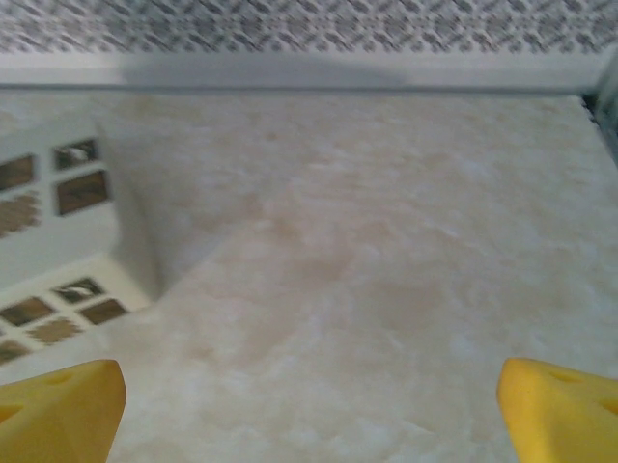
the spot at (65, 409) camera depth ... 72 millimetres
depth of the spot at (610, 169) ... 390 millimetres
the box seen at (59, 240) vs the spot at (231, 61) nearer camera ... the box seen at (59, 240)
